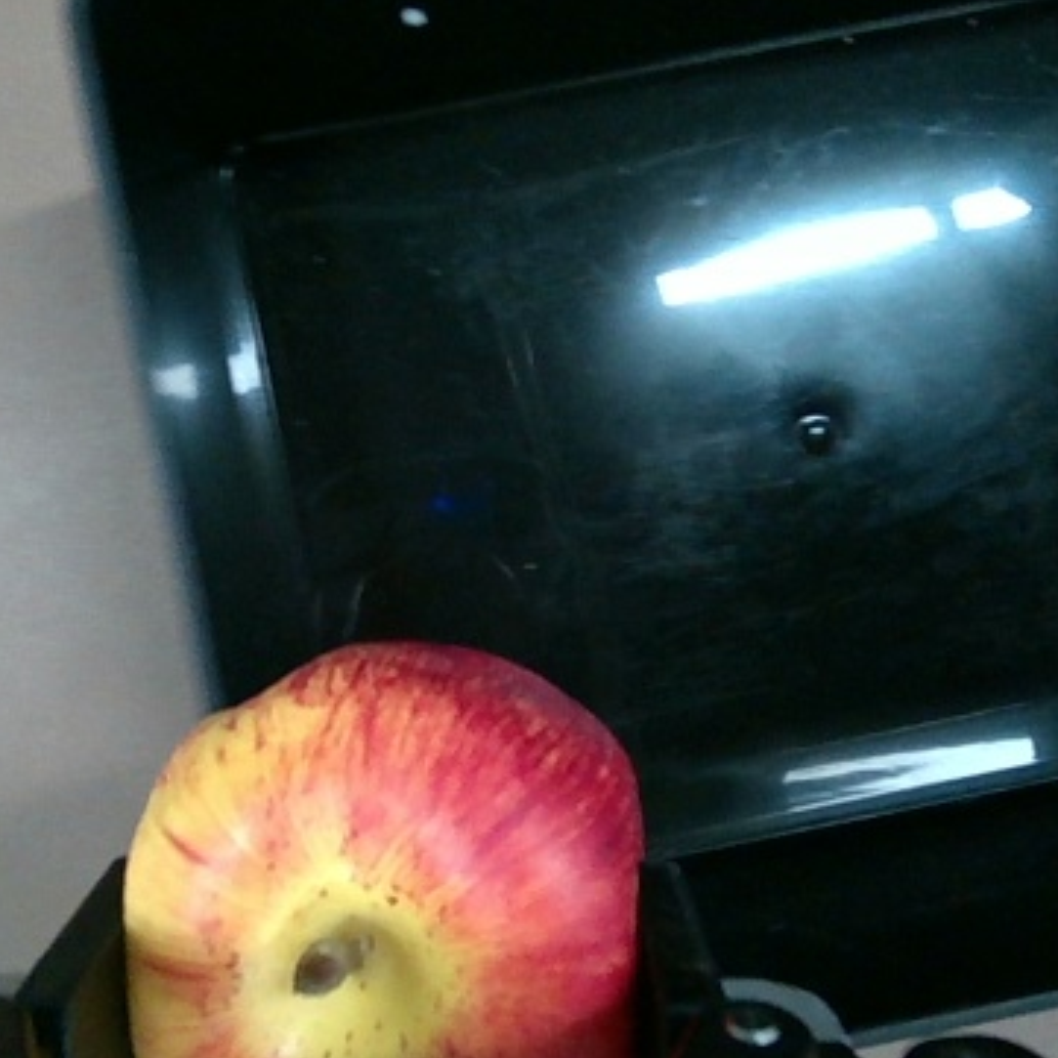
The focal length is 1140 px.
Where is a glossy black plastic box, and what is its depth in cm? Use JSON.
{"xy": [778, 276], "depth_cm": 31.8}
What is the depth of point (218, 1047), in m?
0.12
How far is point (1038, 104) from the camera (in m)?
0.32
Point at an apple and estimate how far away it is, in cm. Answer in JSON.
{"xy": [379, 889], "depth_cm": 12.2}
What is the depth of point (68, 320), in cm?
31.9
